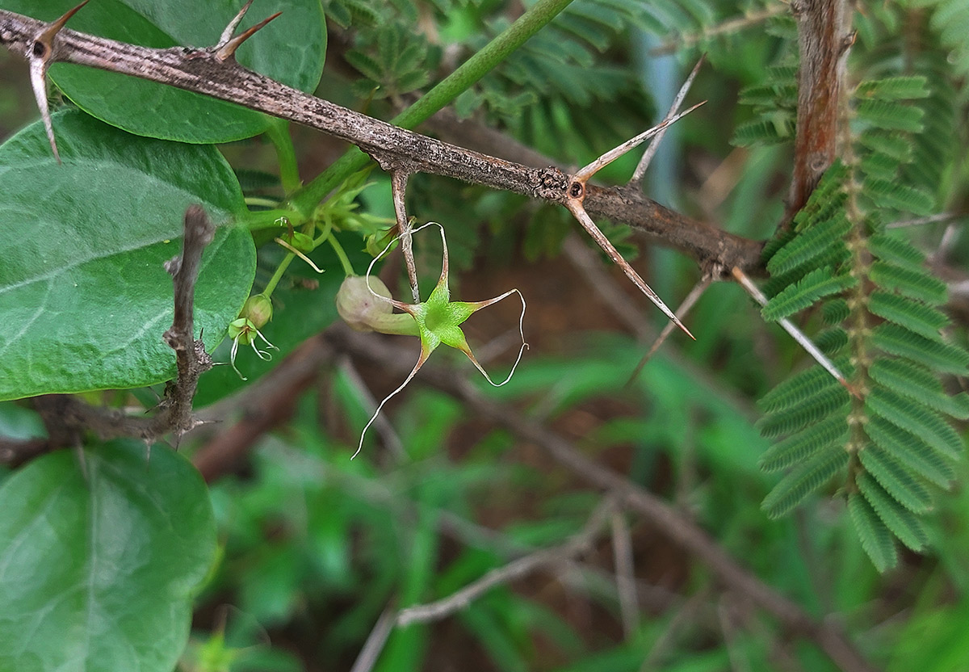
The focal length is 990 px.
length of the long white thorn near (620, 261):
3.3 cm.
